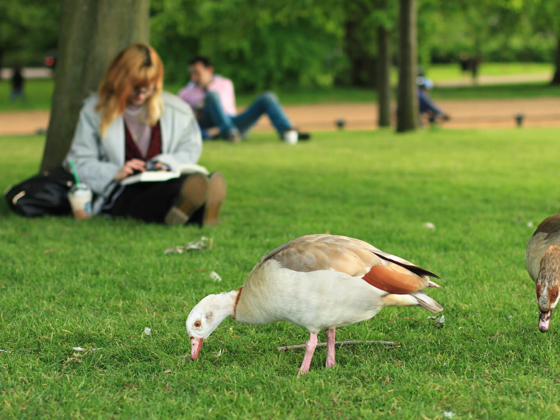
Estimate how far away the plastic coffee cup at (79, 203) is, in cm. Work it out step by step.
Edges: (80, 183), (79, 219)
Physical span ≈ 37.9 cm
Span in the image = sqrt((80 - 79)^2 + (219 - 183)^2) = 36 px
Focal length ≈ 710 px
Distance = focal length * physical span / span in the image = 710 * 37.9 / 36 = 747.5 cm
